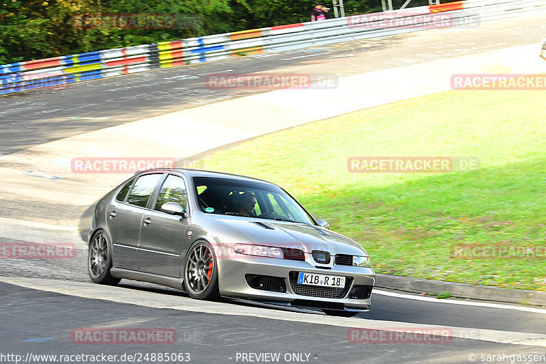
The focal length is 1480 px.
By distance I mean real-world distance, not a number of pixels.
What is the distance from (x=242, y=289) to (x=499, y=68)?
40.8 meters

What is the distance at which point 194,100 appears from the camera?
50.2 meters

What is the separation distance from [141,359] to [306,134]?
32120 millimetres

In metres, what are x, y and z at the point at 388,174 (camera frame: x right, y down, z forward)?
(2.59, -0.17, 33.03)

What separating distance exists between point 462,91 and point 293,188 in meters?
18.3

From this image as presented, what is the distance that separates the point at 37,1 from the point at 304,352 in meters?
60.0

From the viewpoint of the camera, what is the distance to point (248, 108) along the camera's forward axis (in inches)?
1892

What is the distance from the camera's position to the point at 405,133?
39.7m

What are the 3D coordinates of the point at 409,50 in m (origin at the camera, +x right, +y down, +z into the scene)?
(5.80, -5.58, 62.53)

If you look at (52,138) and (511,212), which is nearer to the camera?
(511,212)

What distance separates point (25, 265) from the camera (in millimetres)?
20047

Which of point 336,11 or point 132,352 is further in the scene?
point 336,11

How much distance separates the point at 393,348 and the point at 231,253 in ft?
12.9

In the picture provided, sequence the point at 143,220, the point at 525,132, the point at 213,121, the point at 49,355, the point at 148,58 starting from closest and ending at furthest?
the point at 49,355 → the point at 143,220 → the point at 525,132 → the point at 213,121 → the point at 148,58

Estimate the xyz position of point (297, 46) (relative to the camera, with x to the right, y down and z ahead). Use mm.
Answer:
(1111, -6195, 67687)

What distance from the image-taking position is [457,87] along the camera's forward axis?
51.0 meters

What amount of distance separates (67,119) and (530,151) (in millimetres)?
16904

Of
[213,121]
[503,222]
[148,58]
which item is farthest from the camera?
[148,58]

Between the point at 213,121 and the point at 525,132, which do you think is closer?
the point at 525,132

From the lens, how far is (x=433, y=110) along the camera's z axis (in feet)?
146

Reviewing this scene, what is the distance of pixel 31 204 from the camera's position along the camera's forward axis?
3042cm

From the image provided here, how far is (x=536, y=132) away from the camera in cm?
3687

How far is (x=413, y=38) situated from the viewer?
68187mm
